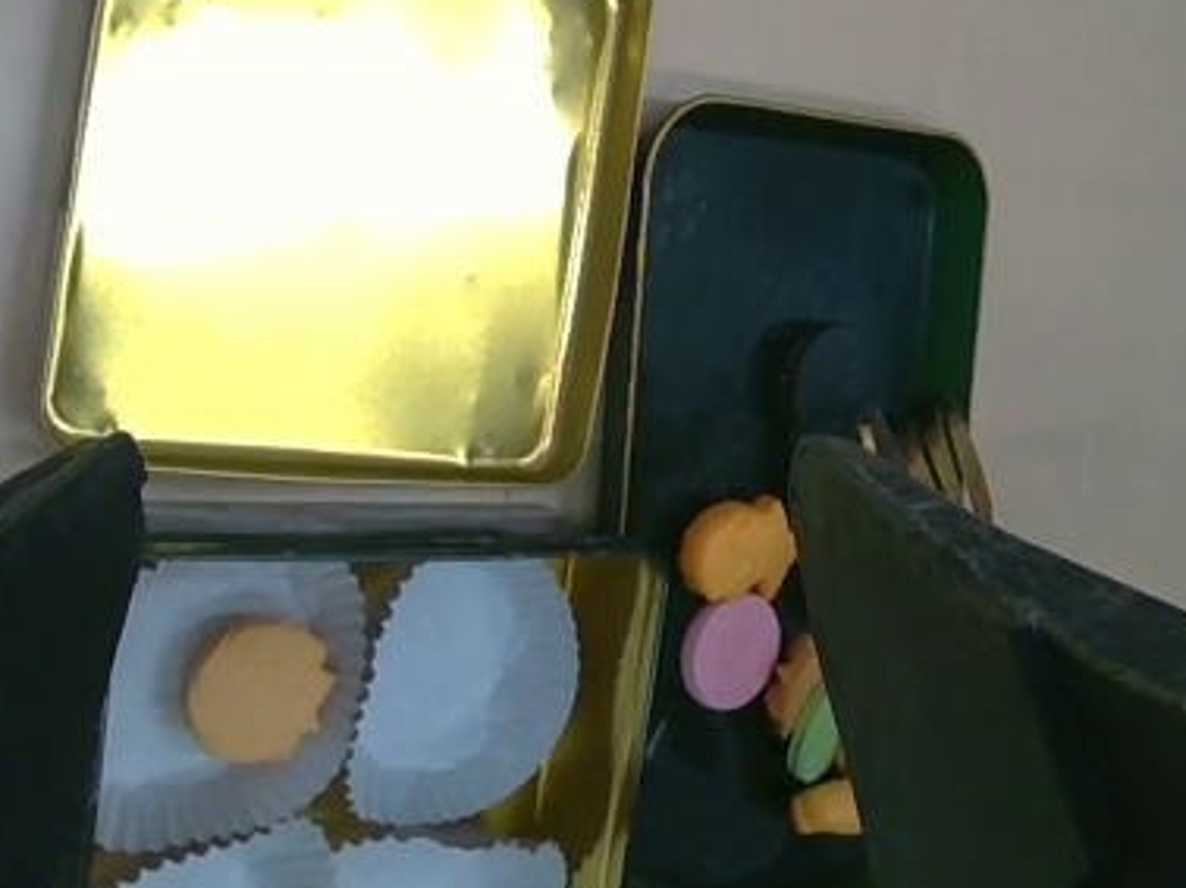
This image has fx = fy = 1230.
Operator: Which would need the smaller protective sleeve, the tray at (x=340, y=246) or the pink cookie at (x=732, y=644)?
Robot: the pink cookie
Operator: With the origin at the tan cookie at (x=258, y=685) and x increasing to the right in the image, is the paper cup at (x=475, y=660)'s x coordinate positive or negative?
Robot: positive
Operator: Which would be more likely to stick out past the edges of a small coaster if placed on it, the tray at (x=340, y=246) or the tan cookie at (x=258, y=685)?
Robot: the tray
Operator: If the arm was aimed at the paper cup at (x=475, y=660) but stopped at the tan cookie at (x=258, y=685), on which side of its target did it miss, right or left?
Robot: left
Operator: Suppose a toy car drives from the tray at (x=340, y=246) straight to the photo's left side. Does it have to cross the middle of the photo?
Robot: no
